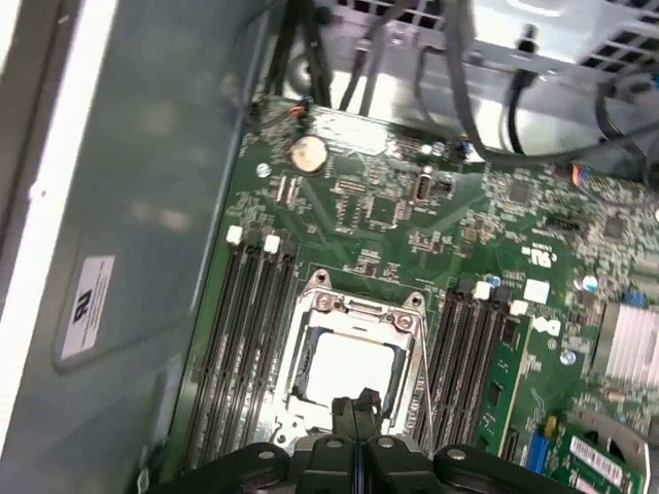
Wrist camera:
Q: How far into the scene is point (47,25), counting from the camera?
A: 82 mm.
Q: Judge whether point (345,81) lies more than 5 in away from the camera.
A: Yes.
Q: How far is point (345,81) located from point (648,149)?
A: 180 mm.
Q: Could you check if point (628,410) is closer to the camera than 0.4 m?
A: Yes.
